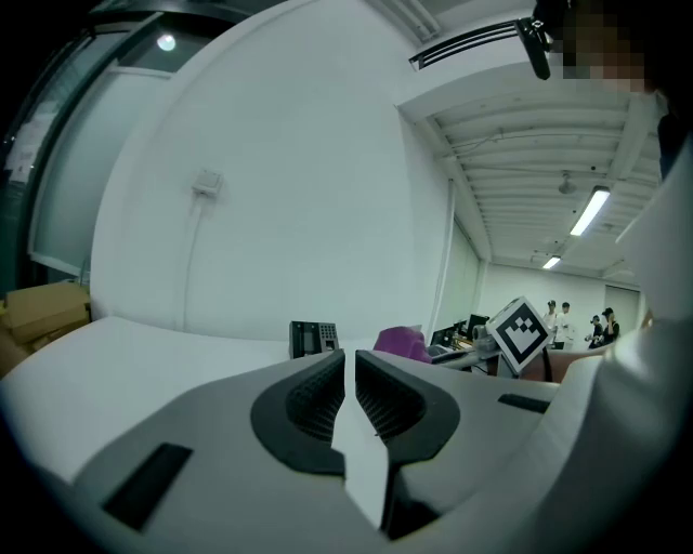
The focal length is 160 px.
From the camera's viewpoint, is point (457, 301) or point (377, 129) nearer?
point (377, 129)

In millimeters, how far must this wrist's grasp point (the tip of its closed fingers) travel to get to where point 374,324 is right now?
1008

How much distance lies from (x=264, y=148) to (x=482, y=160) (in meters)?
2.47

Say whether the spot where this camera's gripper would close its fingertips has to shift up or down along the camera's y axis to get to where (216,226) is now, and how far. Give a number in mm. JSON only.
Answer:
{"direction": "up", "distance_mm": 223}

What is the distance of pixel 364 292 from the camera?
0.96 metres

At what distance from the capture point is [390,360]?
90 mm

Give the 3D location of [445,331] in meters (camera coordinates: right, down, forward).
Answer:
(2.064, 1.207, 3.110)

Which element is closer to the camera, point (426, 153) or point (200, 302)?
point (200, 302)

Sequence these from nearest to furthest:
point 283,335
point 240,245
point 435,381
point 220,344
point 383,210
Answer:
point 435,381, point 220,344, point 240,245, point 283,335, point 383,210

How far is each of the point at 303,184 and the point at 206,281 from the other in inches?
21.43

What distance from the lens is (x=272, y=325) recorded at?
631mm

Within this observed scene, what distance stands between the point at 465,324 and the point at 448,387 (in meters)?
5.47

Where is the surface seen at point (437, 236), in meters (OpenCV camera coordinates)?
(0.963, -0.427, 1.623)

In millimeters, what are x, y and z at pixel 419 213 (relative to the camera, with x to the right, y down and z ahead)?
(607, -537, 1299)

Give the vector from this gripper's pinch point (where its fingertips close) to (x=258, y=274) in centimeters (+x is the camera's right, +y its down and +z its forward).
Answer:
(-35.6, -5.8, 46.7)

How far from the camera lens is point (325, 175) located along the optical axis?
69.8cm

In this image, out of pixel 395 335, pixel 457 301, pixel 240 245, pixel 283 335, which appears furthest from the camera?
pixel 457 301

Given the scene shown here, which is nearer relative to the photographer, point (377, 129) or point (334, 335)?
point (334, 335)

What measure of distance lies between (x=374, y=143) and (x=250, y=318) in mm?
1186

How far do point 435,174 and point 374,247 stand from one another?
52.29 inches

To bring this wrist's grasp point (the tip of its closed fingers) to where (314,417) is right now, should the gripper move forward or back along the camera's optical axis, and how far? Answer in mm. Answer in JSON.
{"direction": "back", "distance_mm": 39}

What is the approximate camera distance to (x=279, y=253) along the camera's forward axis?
0.62 meters

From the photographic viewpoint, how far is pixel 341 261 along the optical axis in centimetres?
82.7

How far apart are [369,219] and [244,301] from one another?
0.77m

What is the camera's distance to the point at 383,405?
77mm

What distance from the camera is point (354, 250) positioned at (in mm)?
874

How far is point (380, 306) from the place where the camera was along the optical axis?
42.93 inches
